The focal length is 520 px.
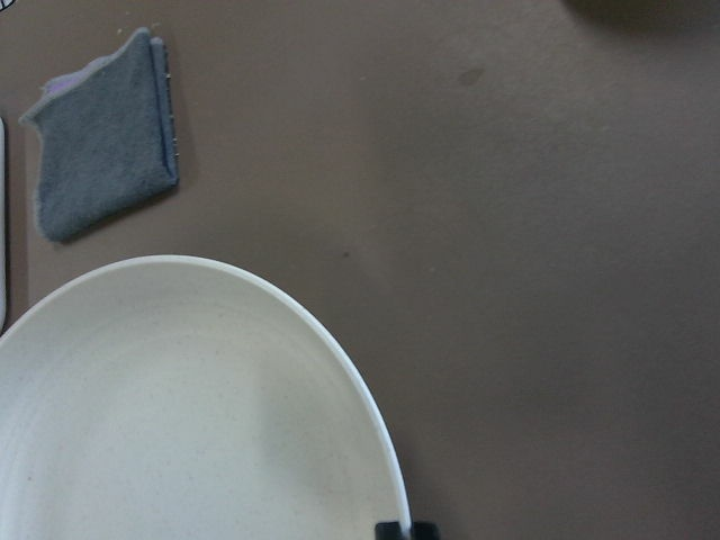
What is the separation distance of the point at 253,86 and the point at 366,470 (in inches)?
9.71

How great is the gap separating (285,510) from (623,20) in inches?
10.28

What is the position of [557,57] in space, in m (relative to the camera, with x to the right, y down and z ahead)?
(0.095, -0.102, 0.252)

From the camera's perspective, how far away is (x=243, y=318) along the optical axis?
0.213 m

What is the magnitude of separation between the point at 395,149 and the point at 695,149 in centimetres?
13.8

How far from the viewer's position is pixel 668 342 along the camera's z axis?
0.211 metres

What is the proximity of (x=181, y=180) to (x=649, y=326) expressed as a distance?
281 mm

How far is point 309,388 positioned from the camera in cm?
20.2

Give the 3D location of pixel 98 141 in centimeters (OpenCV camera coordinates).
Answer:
(-18.7, -9.0, 36.9)

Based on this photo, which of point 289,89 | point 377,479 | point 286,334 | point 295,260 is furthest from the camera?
point 289,89

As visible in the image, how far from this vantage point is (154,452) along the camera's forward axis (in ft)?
0.713

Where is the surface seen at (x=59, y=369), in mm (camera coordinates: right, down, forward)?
(-133, 44, 228)

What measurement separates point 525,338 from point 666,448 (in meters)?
0.068

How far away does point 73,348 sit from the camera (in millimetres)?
227

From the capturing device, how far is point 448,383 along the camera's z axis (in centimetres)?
24.5

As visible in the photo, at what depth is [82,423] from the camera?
227 mm

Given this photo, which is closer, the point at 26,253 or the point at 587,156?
the point at 587,156

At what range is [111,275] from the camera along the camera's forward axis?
21.9cm

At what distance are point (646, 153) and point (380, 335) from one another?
0.483 ft

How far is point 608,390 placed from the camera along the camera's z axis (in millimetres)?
217

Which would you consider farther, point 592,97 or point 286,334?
point 592,97

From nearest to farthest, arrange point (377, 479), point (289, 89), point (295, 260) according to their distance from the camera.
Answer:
point (377, 479), point (295, 260), point (289, 89)
